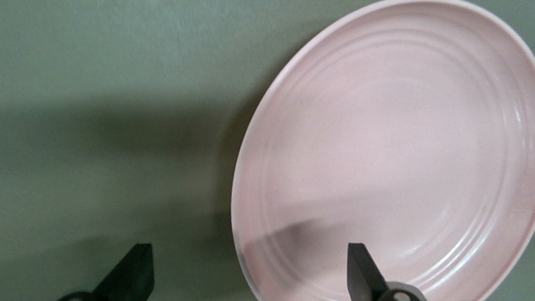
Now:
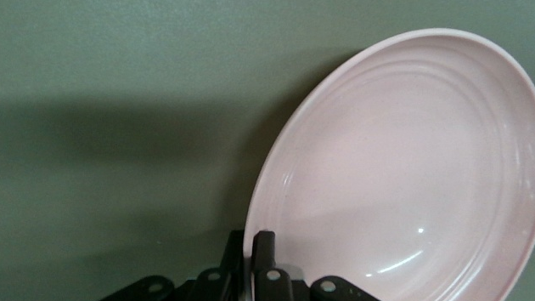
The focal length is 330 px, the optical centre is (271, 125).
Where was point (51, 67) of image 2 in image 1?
[99, 85]
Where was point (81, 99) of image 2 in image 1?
[125, 112]
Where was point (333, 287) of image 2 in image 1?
on the gripper
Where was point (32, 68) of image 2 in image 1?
[84, 87]
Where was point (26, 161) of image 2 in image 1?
[82, 168]
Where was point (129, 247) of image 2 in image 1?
[172, 240]
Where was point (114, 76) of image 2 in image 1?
[152, 89]
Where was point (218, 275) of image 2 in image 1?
on the gripper
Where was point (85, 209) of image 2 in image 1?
[133, 208]
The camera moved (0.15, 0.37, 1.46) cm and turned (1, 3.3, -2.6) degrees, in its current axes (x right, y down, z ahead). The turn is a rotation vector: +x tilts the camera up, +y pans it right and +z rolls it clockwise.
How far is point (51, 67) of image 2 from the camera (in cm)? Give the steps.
In image 1: (99, 85)
Lens distortion: small
Without the rotation = (99, 85) rotated by (-1, -3.3, 2.6) degrees = (76, 81)
Shift in x = 76 - 51 = 25 px
Pixels from centre = 76 - 271 = -195 px
Depth = (focal length * move right - pixels from centre * move ahead) / shift = (330 * 0.15 - (-195) * 1.46) / 25 = (49.5 - (-284.7)) / 25 = 334.2 / 25 = 13.4 cm
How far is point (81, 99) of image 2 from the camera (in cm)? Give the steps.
In image 1: (125, 112)
Lens distortion: small
Without the rotation = (125, 112) rotated by (-1, -3.3, 2.6) degrees = (102, 110)
Shift in x = 102 - 81 = 21 px
Pixels from centre = 102 - 271 = -169 px
Depth = (focal length * move right - pixels from centre * move ahead) / shift = (330 * 0.15 - (-169) * 1.46) / 21 = (49.5 - (-246.74)) / 21 = 296.24 / 21 = 14.1 cm
